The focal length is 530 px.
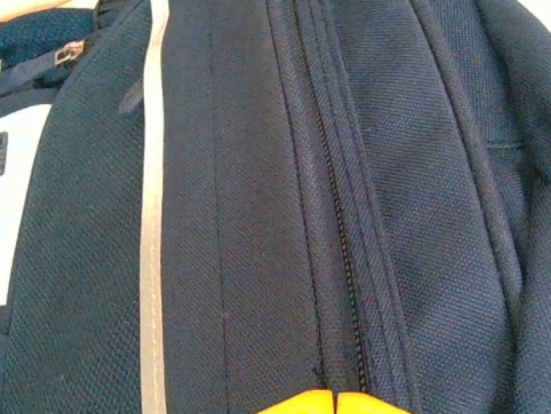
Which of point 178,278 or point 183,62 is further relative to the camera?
point 183,62

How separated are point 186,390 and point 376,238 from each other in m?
0.061

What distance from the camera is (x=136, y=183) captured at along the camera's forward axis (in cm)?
18.3

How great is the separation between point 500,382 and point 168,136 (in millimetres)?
120

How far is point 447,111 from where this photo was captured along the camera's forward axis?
160mm

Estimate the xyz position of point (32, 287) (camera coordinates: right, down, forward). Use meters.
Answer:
(-0.082, 0.028, 0.188)

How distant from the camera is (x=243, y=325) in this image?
0.429 ft

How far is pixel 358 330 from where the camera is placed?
11.7cm

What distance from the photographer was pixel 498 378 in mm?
133

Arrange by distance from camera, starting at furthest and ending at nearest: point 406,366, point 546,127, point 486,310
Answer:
point 546,127 → point 486,310 → point 406,366

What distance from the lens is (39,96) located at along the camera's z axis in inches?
11.44

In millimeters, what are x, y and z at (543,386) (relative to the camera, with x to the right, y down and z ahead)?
(68, 46, 127)

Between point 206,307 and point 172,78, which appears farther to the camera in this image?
point 172,78

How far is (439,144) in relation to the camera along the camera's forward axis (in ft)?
0.516

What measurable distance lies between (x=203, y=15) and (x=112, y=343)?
111 mm

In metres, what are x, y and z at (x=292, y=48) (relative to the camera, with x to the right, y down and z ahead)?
(0.005, -0.046, 0.156)

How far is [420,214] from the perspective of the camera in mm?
151

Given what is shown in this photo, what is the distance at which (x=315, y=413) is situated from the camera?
0.080 metres

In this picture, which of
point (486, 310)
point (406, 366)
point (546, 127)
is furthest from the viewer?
point (546, 127)

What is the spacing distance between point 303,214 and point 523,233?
7.6 cm

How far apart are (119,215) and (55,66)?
0.518ft

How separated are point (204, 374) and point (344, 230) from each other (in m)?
0.050
